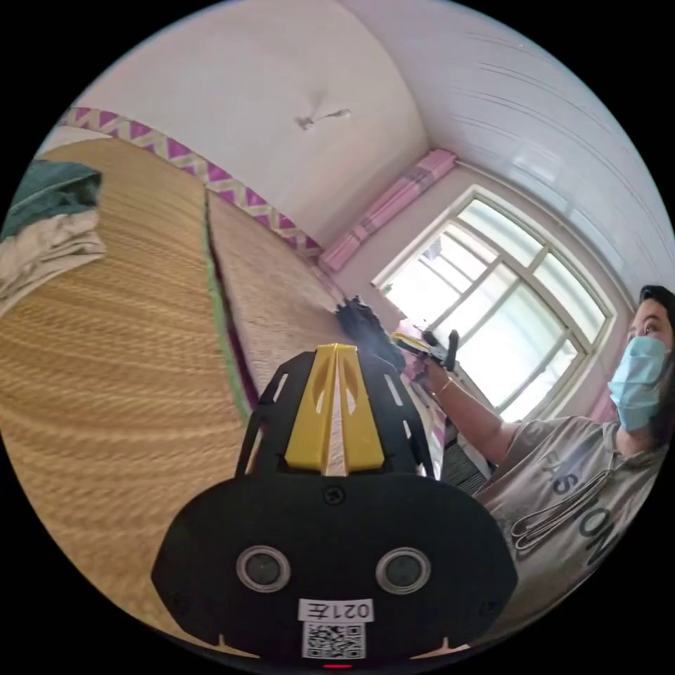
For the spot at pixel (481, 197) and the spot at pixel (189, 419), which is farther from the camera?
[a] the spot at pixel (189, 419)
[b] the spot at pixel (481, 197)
[b]

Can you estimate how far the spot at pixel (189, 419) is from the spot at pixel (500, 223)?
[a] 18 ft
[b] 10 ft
[b]

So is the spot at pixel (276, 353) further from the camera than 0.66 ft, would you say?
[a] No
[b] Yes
[b]

